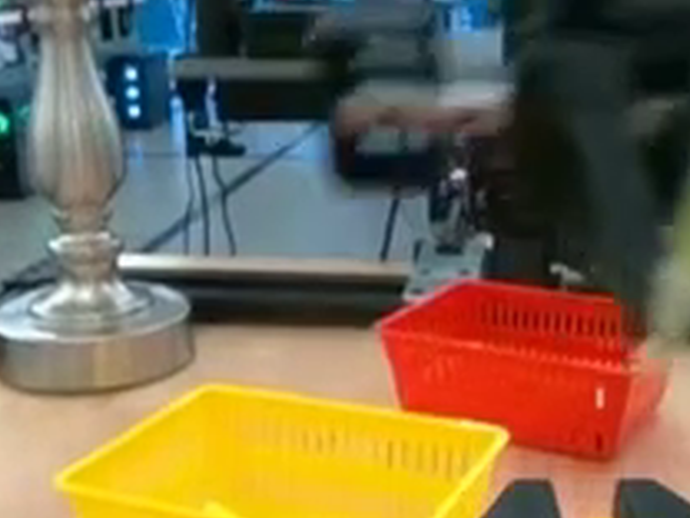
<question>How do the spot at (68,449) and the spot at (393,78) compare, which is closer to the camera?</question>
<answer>The spot at (393,78).</answer>
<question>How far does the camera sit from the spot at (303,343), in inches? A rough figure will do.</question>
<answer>I'd estimate 30 in.</answer>
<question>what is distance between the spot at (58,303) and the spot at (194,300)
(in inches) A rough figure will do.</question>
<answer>About 5 in.</answer>
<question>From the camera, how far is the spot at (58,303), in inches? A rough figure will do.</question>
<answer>Close to 28 in.</answer>
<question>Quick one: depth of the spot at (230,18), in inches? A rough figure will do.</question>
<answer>49 in, roughly.</answer>
